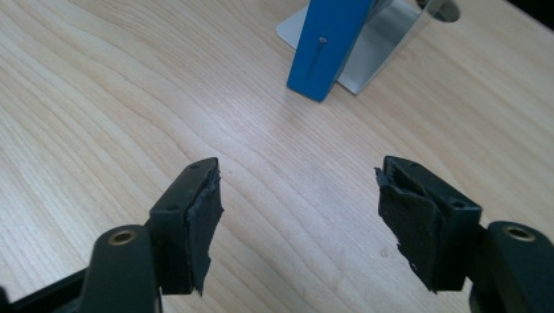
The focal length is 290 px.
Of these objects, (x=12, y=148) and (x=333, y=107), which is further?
(x=333, y=107)

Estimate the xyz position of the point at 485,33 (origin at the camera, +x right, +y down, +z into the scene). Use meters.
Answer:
(0.205, -0.121, 0.279)

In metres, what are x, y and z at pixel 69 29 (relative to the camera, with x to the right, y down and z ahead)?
(-0.138, -0.084, 0.189)

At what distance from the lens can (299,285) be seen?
149 mm

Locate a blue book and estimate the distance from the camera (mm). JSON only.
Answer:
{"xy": [332, 42], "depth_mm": 159}

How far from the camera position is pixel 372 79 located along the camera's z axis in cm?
21.8

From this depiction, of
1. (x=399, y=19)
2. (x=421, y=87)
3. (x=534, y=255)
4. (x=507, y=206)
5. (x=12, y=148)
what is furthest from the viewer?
(x=399, y=19)

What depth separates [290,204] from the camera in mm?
167

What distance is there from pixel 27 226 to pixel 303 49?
17.0 cm

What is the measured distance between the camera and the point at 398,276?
160 mm

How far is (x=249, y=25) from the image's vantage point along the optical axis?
8.75 inches

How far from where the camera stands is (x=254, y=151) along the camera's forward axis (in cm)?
17.7

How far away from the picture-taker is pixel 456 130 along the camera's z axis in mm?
216

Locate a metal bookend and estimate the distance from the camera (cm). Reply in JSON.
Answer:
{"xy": [386, 42], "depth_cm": 24.1}

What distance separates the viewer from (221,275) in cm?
14.4

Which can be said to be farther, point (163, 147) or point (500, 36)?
point (500, 36)

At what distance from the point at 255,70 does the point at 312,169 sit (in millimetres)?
83

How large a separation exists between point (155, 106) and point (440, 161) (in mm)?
194

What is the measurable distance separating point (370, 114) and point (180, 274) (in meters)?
0.175
